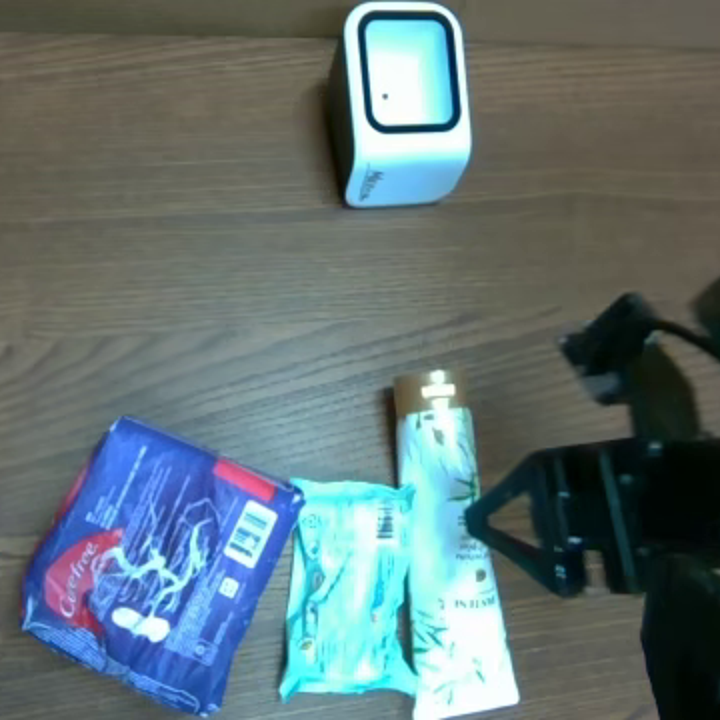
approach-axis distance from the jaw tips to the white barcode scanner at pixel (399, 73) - 421 mm
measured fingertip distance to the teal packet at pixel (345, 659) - 316 mm
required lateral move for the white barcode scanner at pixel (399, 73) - right
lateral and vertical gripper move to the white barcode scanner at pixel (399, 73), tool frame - right: 73 mm, then up: 55 mm
